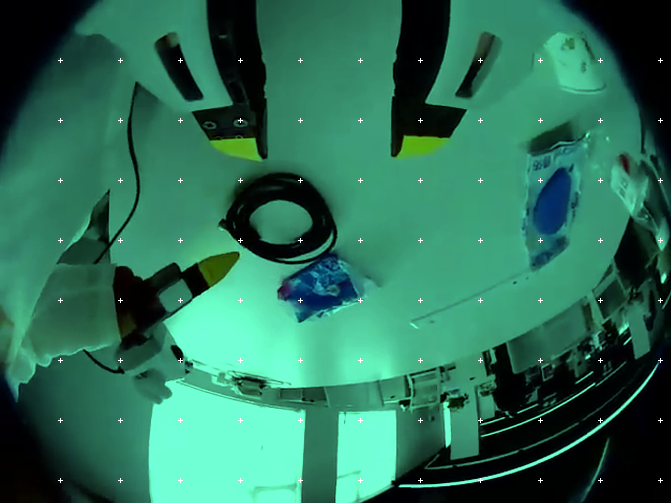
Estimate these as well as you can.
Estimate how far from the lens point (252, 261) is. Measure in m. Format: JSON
{"value_m": 0.288}

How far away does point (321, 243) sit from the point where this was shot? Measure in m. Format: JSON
{"value_m": 0.242}

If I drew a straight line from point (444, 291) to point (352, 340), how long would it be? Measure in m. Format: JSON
{"value_m": 0.258}

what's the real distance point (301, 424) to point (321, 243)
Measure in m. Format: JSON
{"value_m": 2.825}

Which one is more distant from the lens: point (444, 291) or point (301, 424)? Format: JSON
{"value": "point (301, 424)"}

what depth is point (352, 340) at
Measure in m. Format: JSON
{"value_m": 0.500}

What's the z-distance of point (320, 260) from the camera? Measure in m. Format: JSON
{"value_m": 0.277}

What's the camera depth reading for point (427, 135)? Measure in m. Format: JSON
{"value_m": 0.079}

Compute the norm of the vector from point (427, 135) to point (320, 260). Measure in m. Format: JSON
{"value_m": 0.213}

